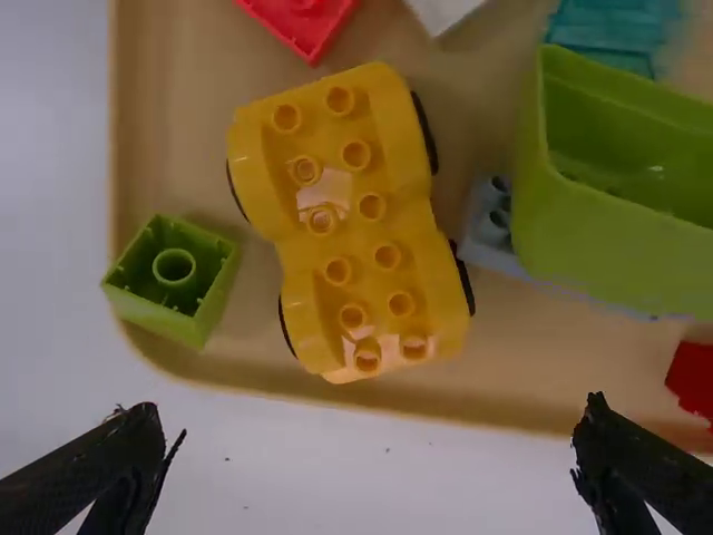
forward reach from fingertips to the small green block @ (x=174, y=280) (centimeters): 6.7
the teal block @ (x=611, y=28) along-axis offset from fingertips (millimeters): 81
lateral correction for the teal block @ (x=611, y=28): right
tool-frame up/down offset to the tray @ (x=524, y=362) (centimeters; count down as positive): 3.6
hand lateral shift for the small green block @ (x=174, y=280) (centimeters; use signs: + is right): -6.8
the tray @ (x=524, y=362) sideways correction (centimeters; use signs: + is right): 6.3
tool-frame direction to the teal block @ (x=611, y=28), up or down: up
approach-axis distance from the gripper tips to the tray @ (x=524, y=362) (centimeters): 7.0
